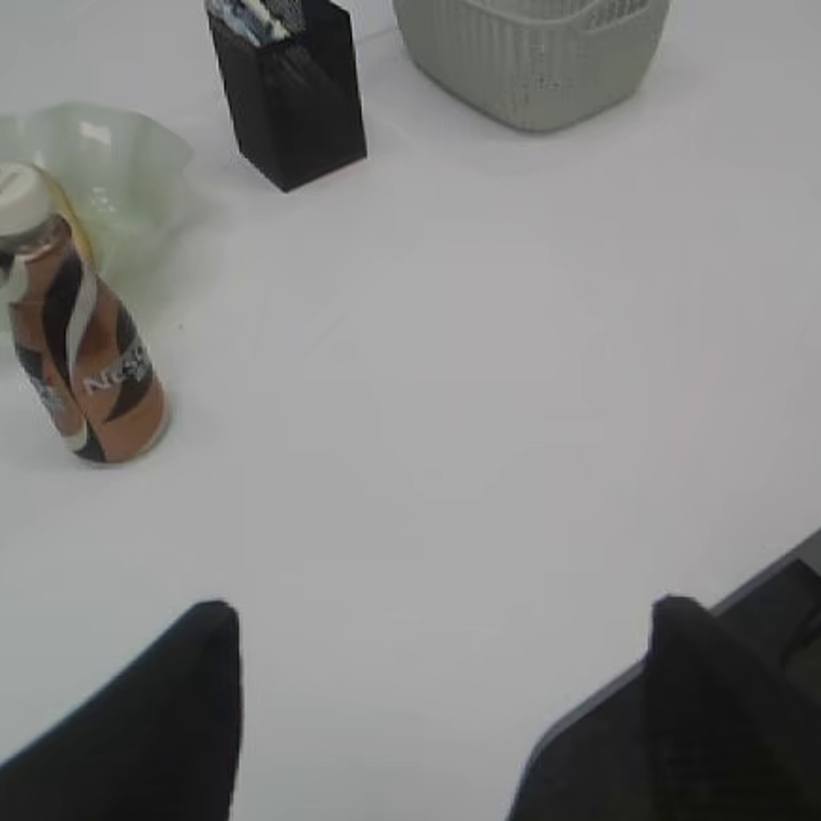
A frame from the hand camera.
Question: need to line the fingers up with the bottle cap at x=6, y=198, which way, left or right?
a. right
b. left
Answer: b.

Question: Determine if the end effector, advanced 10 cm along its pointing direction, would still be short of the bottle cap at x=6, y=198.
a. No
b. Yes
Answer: b.

